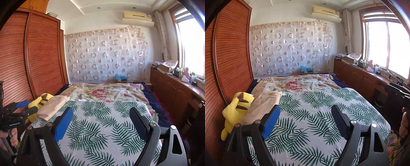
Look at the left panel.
Distance (the floral blanket at x=102, y=91, the leaf-print sheet at x=99, y=128)	0.99 m
distance camera to the spot at x=97, y=155	0.21 m
the slatted wardrobe at x=36, y=56 depth value	0.76 m
the leaf-print sheet at x=99, y=128 distance to camera	0.35 m
camera distance the spot at x=105, y=49 minus the floral blanket at x=102, y=91	0.71 m
depth of the spot at x=98, y=53	2.10 m
larger camera distance the spot at x=108, y=75 or the spot at x=112, y=110	the spot at x=108, y=75
measured depth of the spot at x=58, y=76	1.26 m
